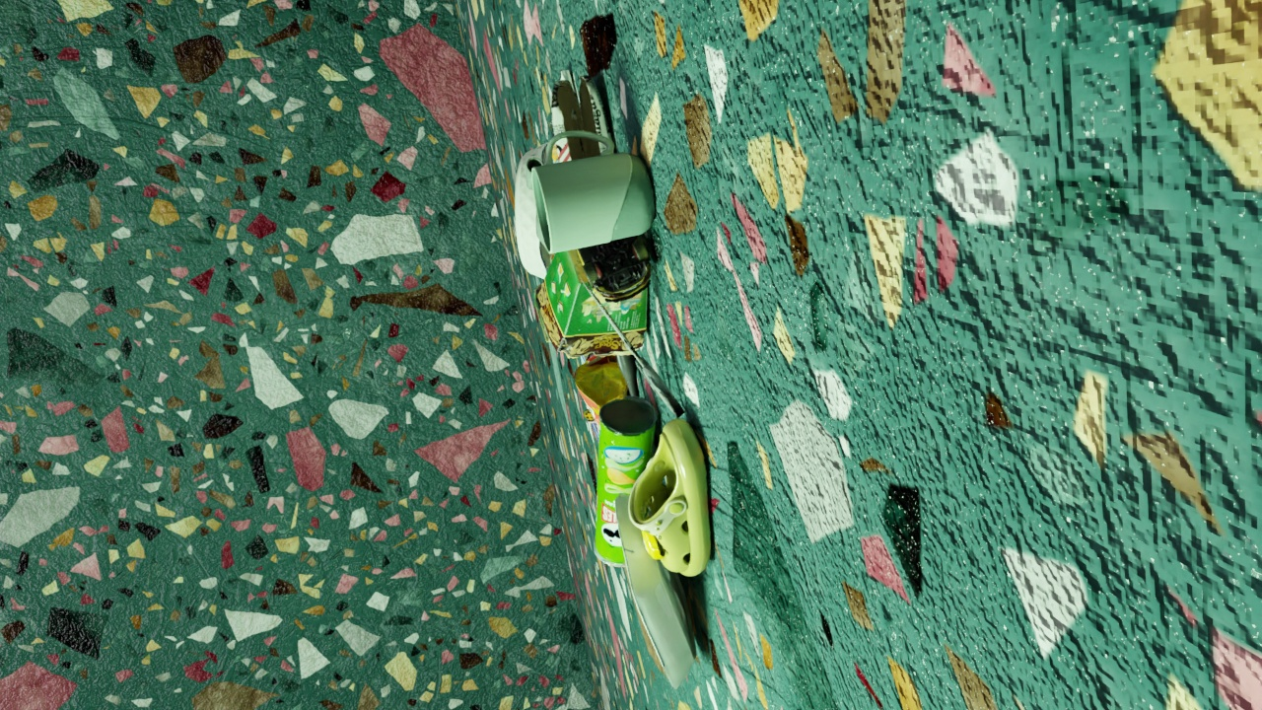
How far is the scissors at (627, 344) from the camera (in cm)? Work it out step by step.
Opposite edges: (588, 290), (682, 417)
Real span across the line of sight ≈ 16.5 cm
Span in pixels = √((682 − 588)² + (417 − 290)²) = 158 px
Focal length ≈ 900 px
Depth = focal length × real span ÷ span in pixels = 900 × 16.5 ÷ 158 = 94.0 cm
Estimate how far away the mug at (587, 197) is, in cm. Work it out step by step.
Opposite edges: (536, 209), (653, 190)
Real span across the line of sight ≈ 11.5 cm
Span in pixels = √((653 − 536)² + (209 − 190)²) = 119 px
Depth = focal length × real span ÷ span in pixels = 900 × 11.5 ÷ 119 = 87.0 cm
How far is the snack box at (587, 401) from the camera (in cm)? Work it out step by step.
Opposite edges: (582, 364), (597, 436)
Real span across the line of sight ≈ 11.9 cm
Span in pixels = √((597 − 582)² + (436 − 364)²) = 74 px
Depth = focal length × real span ÷ span in pixels = 900 × 11.9 ÷ 74 = 144.7 cm
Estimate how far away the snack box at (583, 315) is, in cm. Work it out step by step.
Opposite edges: (537, 304), (648, 304)
Real span across the line of sight ≈ 12.5 cm
Span in pixels = 648 − 537 = 111 px
Depth = focal length × real span ÷ span in pixels = 900 × 12.5 ÷ 111 = 101.4 cm
